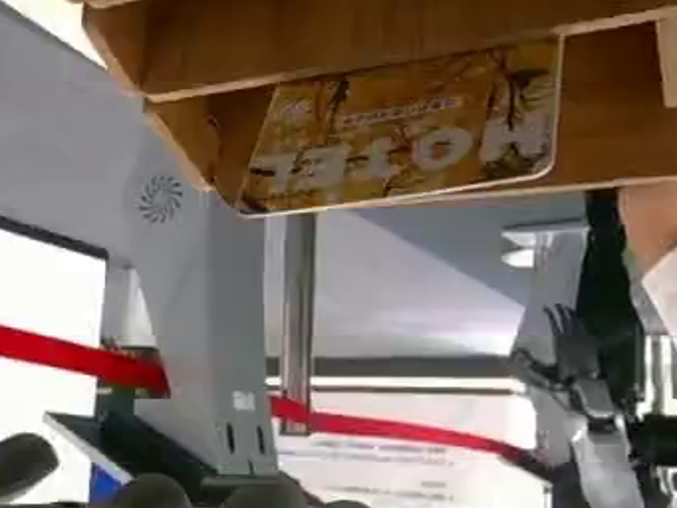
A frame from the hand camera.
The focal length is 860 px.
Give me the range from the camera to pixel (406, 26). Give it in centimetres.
17.3 cm
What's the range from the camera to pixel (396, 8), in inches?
6.9 in
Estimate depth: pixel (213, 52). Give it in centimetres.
18.7 cm
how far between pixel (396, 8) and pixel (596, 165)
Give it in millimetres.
51 mm
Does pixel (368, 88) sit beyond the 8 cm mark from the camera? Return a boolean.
True
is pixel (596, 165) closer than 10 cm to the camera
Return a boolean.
False
